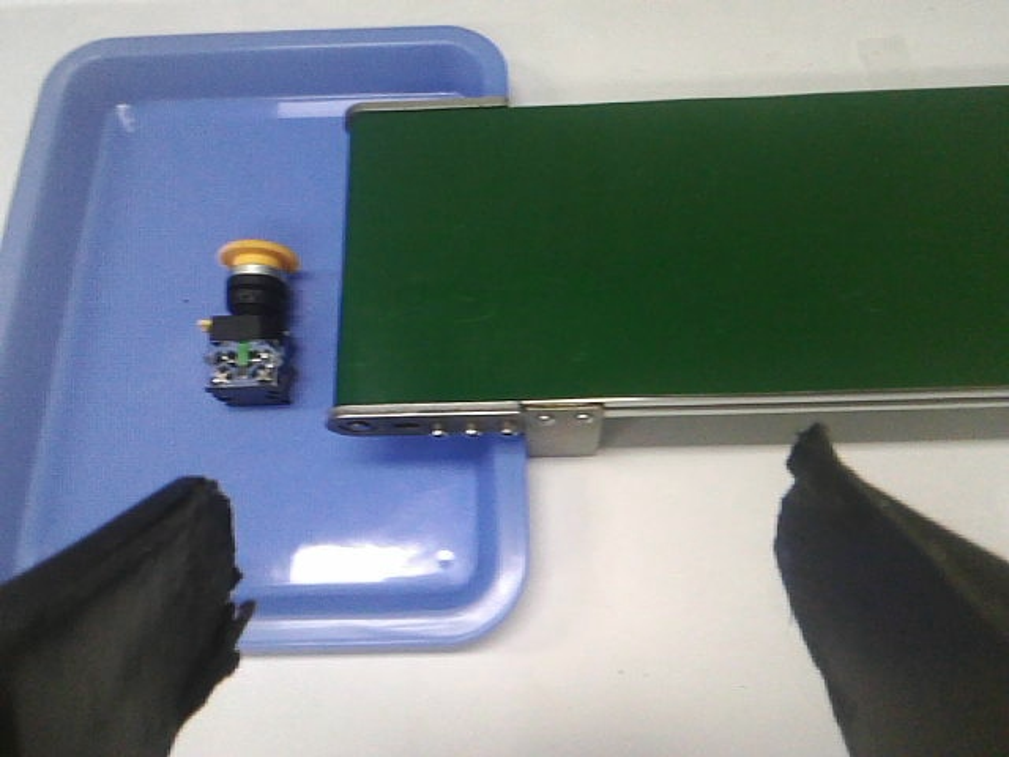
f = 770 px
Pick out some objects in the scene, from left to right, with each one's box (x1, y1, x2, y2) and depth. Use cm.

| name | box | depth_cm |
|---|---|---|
| blue plastic tray | [0, 27, 528, 651] | 45.0 |
| dark green panel | [337, 87, 1009, 405] | 33.5 |

